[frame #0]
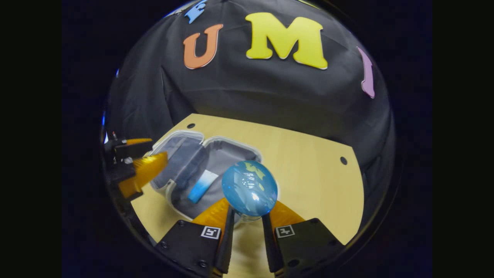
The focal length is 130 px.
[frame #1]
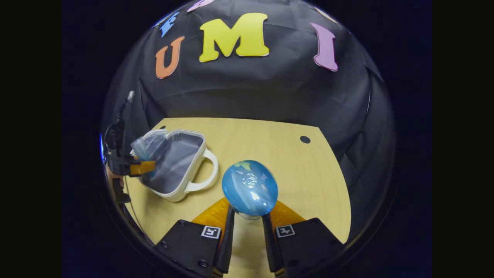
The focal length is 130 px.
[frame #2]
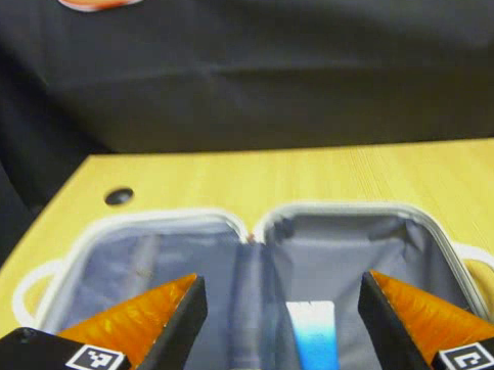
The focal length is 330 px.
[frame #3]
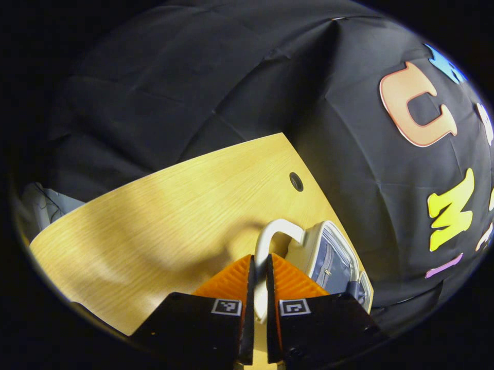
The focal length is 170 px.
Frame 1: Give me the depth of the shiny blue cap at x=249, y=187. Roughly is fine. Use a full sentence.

The distance between the lens and the shiny blue cap at x=249, y=187 is 3 in.

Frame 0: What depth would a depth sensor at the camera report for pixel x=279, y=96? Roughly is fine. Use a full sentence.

Looking through the camera, pixel x=279, y=96 is about 21 in away.

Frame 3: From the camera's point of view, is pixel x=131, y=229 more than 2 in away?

Yes.

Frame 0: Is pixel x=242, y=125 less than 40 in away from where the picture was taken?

Yes.

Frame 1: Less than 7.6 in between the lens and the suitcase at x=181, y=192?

No.

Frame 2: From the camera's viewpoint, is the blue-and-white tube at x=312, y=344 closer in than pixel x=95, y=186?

Yes.

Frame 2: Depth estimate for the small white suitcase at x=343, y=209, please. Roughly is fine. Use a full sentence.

The photo places the small white suitcase at x=343, y=209 at a depth of 14 in.

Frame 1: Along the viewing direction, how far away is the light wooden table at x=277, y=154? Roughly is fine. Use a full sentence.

The light wooden table at x=277, y=154 has a depth from the camera of 19 in.

